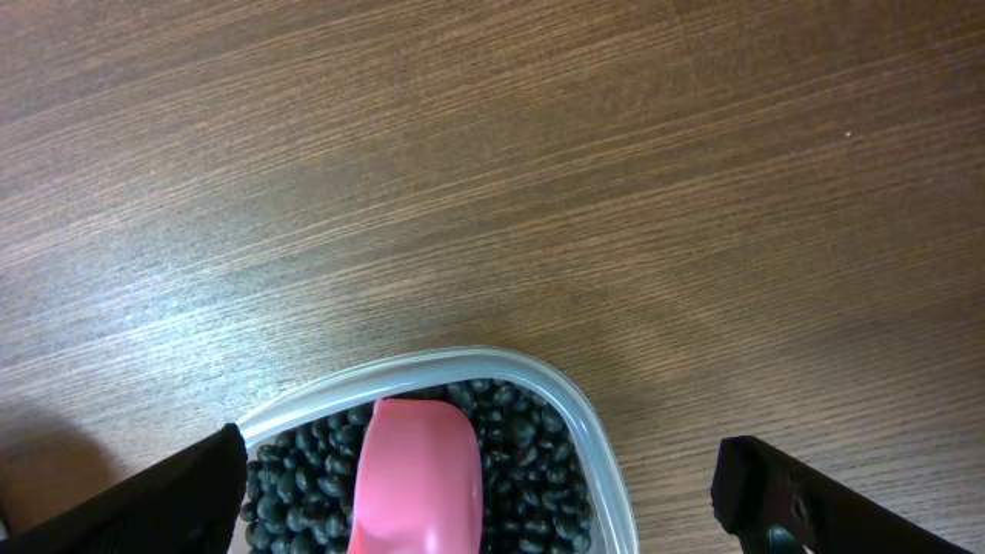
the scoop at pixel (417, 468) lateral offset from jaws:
left: 2.4 cm
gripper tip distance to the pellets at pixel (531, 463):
12.1 cm
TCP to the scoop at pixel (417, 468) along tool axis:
5.4 cm
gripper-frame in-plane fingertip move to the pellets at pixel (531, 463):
right: 1.8 cm, down: 8.5 cm
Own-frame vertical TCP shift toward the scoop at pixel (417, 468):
down
